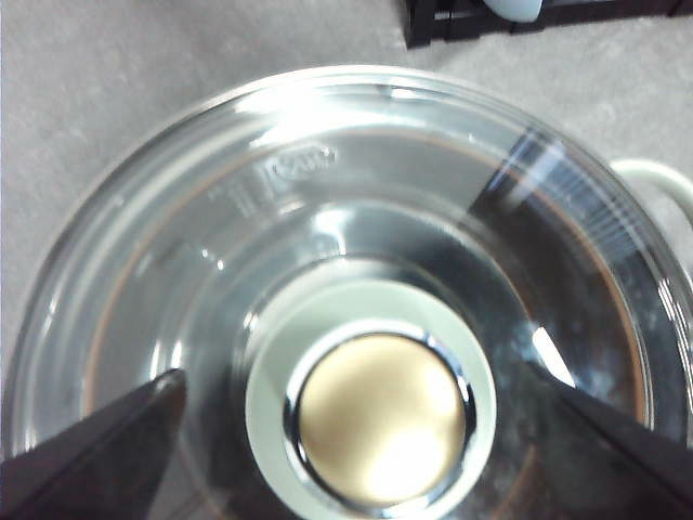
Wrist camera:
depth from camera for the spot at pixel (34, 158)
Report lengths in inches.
12.7 in
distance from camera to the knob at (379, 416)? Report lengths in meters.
0.116 m
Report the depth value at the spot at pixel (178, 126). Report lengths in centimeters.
17.8 cm
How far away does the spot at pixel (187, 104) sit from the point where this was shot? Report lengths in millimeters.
331 mm
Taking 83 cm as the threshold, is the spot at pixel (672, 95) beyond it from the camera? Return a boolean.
false
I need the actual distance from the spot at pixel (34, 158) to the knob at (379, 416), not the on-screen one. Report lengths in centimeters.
31.7 cm
